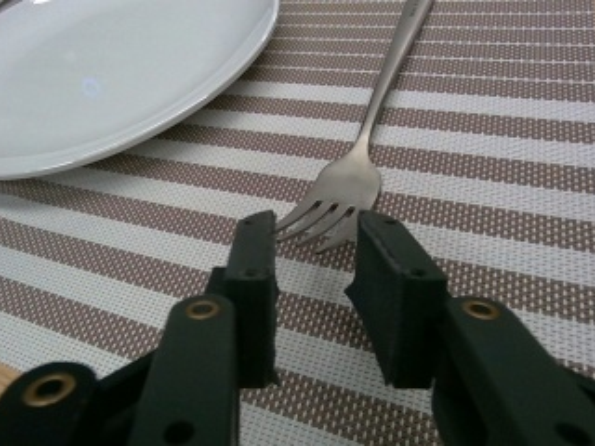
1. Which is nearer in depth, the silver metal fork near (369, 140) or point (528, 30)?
Going with the silver metal fork near (369, 140).
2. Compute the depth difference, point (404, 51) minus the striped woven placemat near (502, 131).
Point (404, 51) is 32 mm farther back.
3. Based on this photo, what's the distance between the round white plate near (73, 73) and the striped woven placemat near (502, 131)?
Close to 219 mm.
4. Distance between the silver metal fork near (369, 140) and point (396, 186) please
I'd say 23 mm.
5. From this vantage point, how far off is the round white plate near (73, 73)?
It's roughly 221 mm from the lens.
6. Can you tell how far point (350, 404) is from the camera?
It's about 105 mm away.
